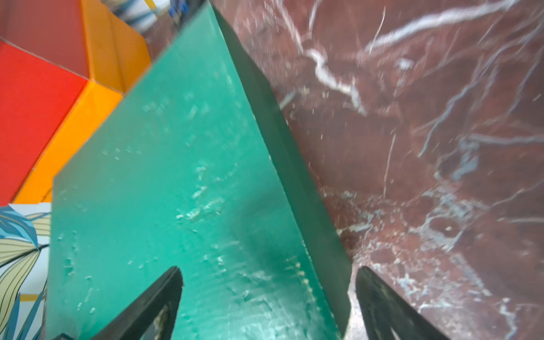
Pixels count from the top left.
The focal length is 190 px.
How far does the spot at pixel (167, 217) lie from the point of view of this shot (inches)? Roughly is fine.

About 6 inches.

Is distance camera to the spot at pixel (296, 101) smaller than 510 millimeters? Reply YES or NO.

YES

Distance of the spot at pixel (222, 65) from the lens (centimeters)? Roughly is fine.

The spot at pixel (222, 65) sits about 16 centimeters away.

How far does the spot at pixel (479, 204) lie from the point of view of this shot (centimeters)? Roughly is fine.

About 16 centimeters from the camera.

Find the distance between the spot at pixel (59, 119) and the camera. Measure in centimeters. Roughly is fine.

It's about 30 centimeters away.

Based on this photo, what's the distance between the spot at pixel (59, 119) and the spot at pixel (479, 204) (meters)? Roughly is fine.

About 0.53 meters, straight-line.

